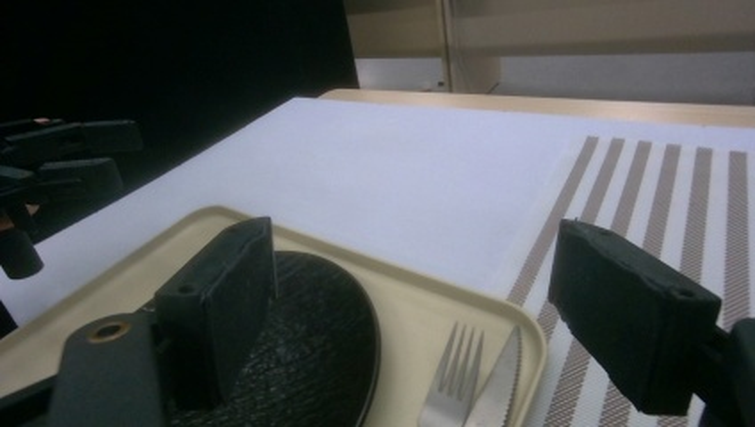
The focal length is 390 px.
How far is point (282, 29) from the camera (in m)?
1.265
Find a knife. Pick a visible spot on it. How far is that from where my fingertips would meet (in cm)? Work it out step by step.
Where the fingertips would meet: pixel (407, 236), depth ≈ 11.2 cm
Knife: pixel (497, 378), depth ≈ 21.5 cm
Forward = object depth − fingertip depth = 21.5 − 11.2 = 10.3 cm
Right of the fingertips ≈ 5.8 cm
Down from the fingertips ≈ 8.5 cm
Straight-line distance = √(forward² + right² + down²) = √(10.3² + 5.8² + 8.5²) = 14.6 cm
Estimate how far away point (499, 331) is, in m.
0.240
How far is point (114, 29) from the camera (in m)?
0.867
